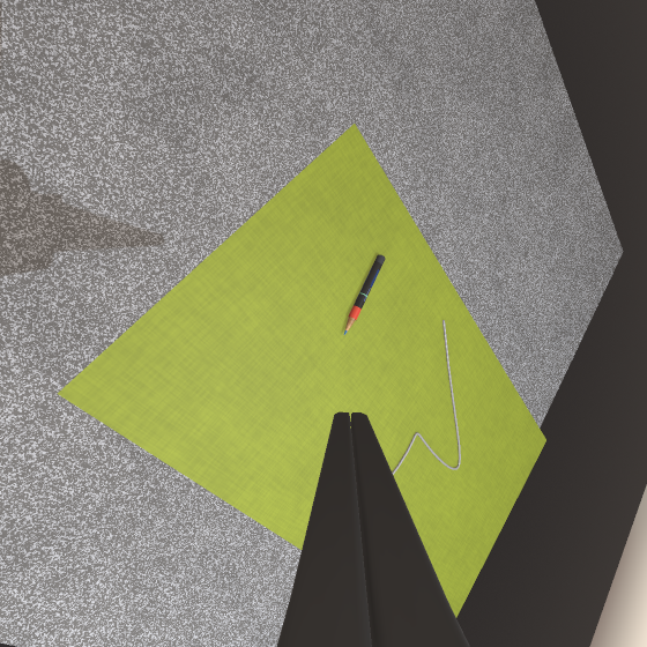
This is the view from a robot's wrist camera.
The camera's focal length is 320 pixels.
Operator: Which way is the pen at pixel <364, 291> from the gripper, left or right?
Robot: Right, I think.
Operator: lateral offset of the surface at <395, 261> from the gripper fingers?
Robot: About 3.0 in to the right, I think.
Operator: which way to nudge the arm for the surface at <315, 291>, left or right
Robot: For the surface at <315, 291>, it's left.
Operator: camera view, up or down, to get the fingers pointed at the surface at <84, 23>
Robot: Up, in the image.
